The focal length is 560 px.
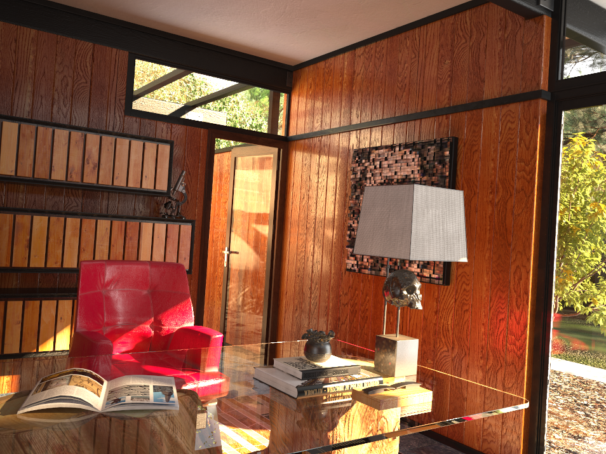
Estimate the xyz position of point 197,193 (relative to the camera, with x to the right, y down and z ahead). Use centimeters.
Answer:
(-81, -26, 437)

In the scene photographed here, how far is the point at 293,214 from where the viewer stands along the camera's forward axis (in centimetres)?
469

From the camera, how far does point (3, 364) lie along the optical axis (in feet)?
6.60

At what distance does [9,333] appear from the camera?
11.1ft

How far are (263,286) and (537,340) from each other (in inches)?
99.8

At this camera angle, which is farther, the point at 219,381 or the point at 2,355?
the point at 2,355

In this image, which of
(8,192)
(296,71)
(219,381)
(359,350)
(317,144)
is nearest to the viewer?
(219,381)

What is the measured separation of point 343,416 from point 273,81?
11.7 ft

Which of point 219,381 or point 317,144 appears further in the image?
point 317,144

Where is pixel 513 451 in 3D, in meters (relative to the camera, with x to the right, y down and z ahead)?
(1.08, 1.15, 2.89)

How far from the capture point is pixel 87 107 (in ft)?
12.7

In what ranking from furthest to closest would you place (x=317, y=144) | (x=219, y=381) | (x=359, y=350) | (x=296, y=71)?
1. (x=296, y=71)
2. (x=317, y=144)
3. (x=359, y=350)
4. (x=219, y=381)

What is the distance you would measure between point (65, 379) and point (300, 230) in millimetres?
3007

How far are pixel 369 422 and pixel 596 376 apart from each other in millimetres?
1579

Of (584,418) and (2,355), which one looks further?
(2,355)

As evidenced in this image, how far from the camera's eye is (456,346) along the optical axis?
127 inches

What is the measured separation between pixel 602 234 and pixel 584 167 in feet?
1.13

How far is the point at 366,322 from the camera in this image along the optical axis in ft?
12.7

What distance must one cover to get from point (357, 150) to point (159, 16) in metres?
1.64

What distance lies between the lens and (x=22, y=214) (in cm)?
339

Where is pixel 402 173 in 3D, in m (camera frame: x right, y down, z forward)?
(0.63, -0.34, 3.57)

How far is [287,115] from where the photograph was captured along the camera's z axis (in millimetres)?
4826

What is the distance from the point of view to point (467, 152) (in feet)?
10.6
